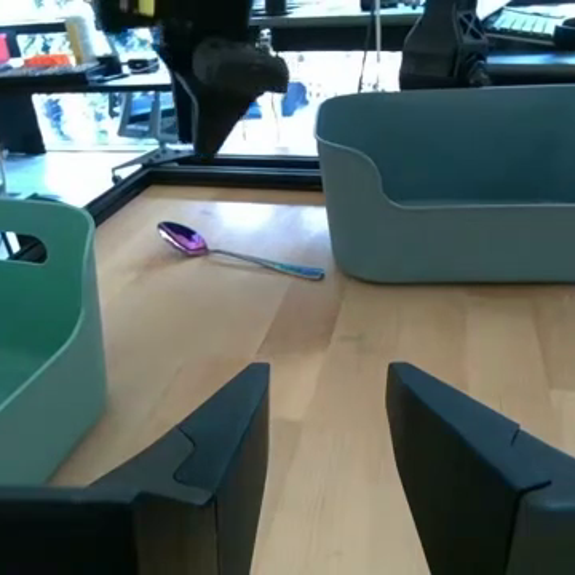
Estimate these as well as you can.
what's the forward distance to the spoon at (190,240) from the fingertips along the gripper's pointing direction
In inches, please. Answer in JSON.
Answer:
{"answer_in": 15.5}
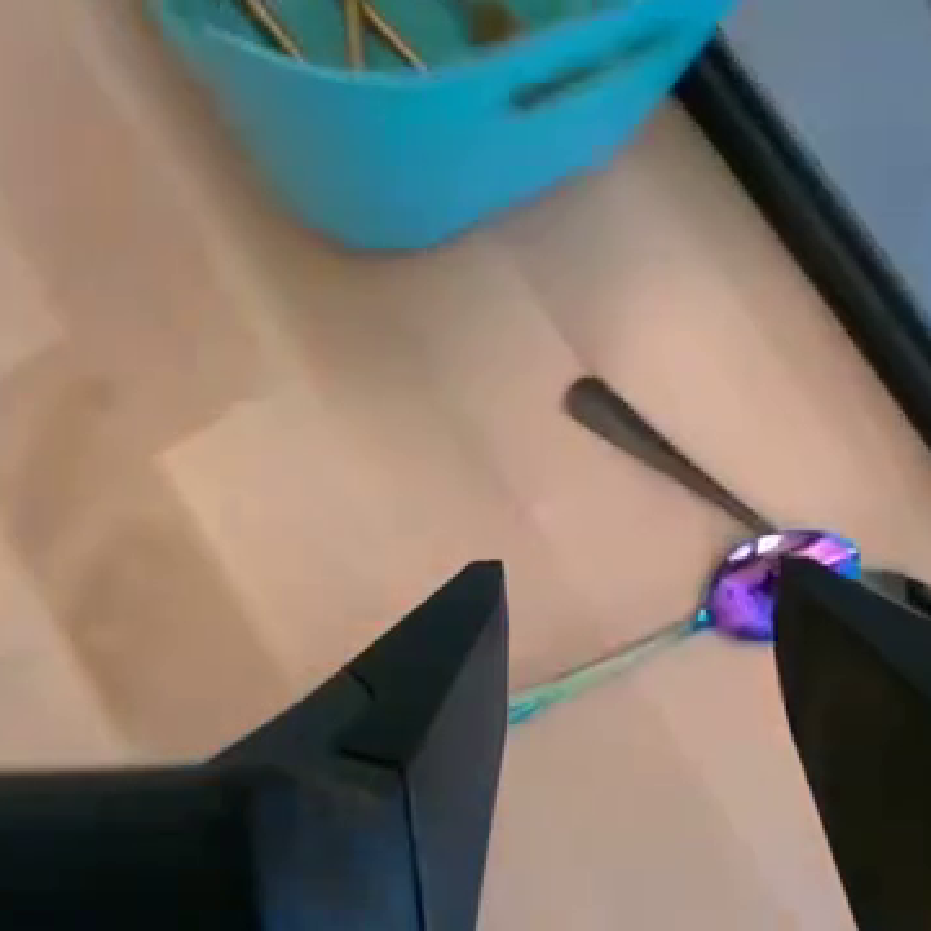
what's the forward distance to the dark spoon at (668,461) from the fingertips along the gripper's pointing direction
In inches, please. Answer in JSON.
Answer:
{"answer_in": 7.6}
